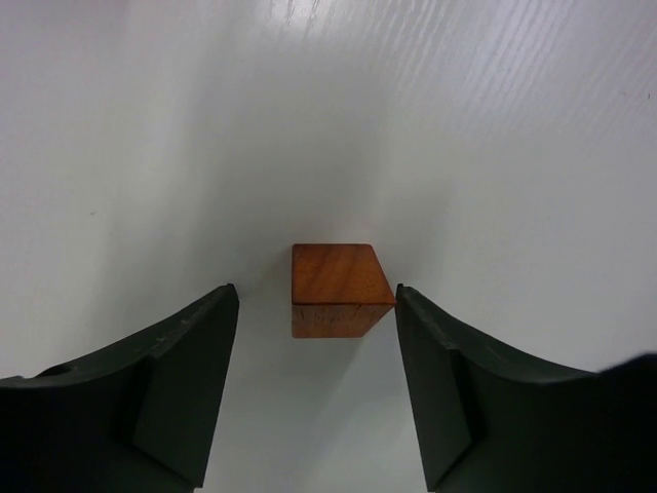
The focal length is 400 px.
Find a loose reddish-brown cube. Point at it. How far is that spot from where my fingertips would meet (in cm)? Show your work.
Where the fingertips would meet: pixel (314, 297), depth ≈ 14.9 cm
Loose reddish-brown cube: pixel (341, 286), depth ≈ 12.5 cm
Ahead = object depth − fingertip depth = 12.5 − 14.9 = -2.4 cm
Right of the fingertips ≈ 0.9 cm
Down from the fingertips ≈ -0.6 cm
Distance = √(ahead² + right² + down²) = √((-2.4)² + 0.9² + (-0.6)²) = 2.6 cm
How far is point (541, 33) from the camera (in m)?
0.124
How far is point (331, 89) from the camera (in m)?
0.126
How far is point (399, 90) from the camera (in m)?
0.128
